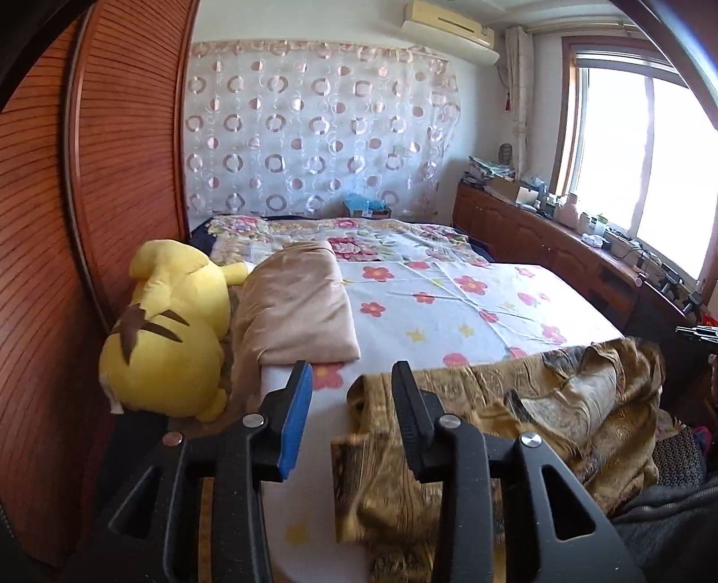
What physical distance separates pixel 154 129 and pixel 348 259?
93.1 centimetres

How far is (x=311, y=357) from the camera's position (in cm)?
28.8

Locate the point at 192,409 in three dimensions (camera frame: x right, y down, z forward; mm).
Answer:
(-273, 182, 393)

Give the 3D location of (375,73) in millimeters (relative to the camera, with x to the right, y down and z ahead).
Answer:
(172, -1721, 1557)

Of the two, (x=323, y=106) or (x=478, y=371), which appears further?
(x=323, y=106)

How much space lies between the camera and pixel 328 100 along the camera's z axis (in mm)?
1629

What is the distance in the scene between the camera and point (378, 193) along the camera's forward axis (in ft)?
6.93

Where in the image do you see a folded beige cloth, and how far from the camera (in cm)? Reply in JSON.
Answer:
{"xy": [296, 305], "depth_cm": 34.0}

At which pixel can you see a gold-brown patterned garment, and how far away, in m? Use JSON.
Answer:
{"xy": [516, 404], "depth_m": 0.232}

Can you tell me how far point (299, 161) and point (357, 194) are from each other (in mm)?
529

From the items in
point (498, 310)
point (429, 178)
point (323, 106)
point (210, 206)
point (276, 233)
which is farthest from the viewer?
point (429, 178)

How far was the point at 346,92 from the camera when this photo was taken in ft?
5.30

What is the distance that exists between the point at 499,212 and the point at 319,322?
77.64 inches

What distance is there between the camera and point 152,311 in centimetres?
37.1

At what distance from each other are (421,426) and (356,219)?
1537 mm

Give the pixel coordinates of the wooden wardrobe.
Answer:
(90, 180)

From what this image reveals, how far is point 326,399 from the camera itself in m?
0.25

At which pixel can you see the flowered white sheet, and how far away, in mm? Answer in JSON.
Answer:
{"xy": [449, 305], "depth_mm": 407}

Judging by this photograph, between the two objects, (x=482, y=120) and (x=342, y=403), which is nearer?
(x=342, y=403)

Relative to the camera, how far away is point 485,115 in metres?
1.87

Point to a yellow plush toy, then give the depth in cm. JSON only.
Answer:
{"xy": [171, 332], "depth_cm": 39.7}

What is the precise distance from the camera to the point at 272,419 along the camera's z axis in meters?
0.08
